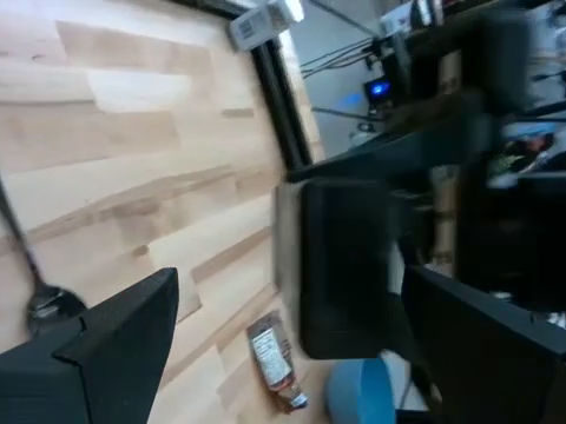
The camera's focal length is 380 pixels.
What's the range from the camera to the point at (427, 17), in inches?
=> 227.9
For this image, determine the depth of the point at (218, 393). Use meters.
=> 0.405
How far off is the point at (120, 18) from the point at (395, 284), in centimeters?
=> 41.1
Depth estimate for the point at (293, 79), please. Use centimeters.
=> 71.7
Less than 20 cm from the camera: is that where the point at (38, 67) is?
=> Nope
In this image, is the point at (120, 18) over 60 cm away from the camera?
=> Nope
